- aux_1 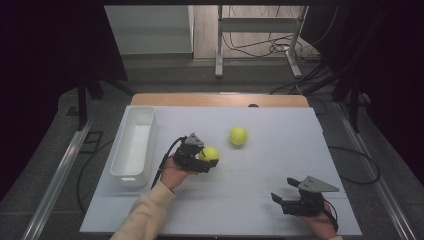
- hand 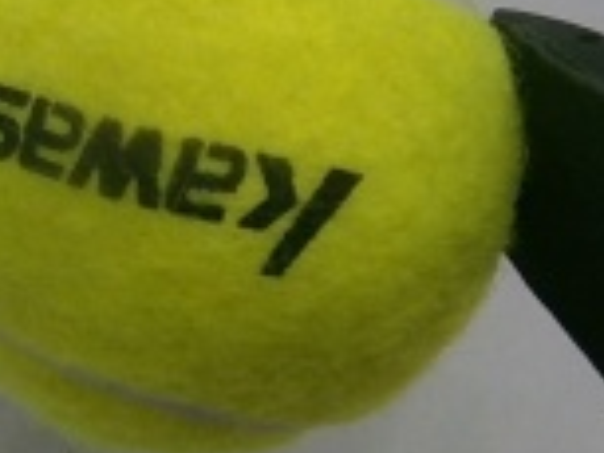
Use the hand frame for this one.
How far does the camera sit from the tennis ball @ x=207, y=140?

roughly 7.8 centimeters

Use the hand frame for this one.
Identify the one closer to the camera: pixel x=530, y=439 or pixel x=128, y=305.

pixel x=128, y=305

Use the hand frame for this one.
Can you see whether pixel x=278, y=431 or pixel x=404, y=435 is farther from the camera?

pixel x=404, y=435

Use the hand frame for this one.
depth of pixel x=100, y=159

roughly 7.9 centimeters

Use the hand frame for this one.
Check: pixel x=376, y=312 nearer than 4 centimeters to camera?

no

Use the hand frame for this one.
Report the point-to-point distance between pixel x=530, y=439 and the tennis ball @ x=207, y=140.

roughly 12.2 centimeters

